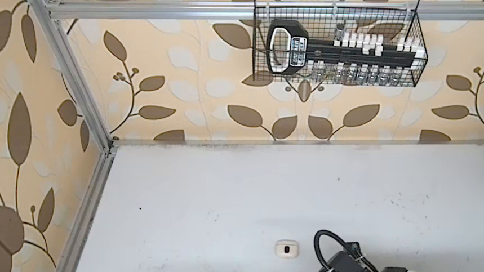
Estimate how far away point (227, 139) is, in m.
1.254
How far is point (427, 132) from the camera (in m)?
1.235
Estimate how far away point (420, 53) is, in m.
0.846
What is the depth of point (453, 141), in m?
1.253
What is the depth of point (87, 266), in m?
1.006
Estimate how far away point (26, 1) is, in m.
0.906
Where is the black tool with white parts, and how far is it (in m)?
(289, 51), 0.856 m
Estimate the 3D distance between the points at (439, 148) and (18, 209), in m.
1.099
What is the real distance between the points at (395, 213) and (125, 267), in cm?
68.2
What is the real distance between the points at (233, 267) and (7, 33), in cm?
68.8
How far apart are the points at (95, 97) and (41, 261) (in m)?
0.463
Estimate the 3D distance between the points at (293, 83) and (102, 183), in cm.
59.8
